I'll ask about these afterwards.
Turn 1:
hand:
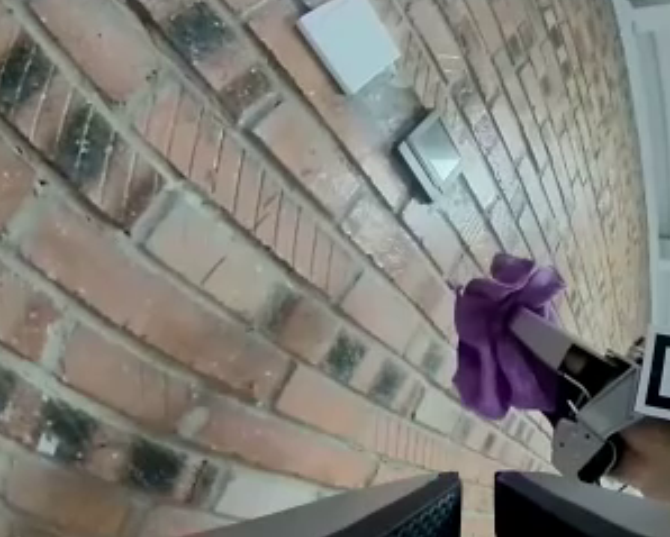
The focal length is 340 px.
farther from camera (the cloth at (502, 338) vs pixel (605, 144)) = pixel (605, 144)
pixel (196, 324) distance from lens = 29.5 cm
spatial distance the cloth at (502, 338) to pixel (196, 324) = 26.6 cm
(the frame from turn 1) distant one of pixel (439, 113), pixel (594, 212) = pixel (594, 212)
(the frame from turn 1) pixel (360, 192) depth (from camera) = 36.0 cm
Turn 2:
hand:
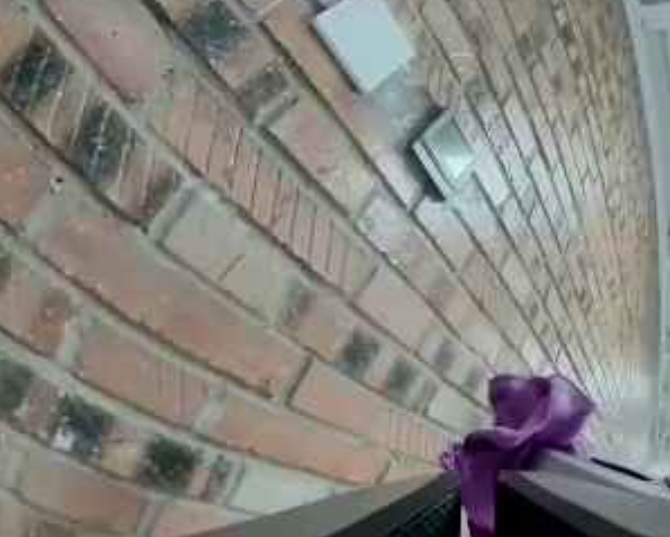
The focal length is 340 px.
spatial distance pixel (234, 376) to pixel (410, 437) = 25.4 cm
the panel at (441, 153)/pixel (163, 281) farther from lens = the panel at (441, 153)
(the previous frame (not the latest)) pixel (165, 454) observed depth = 28.5 cm
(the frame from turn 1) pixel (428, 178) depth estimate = 38.9 cm
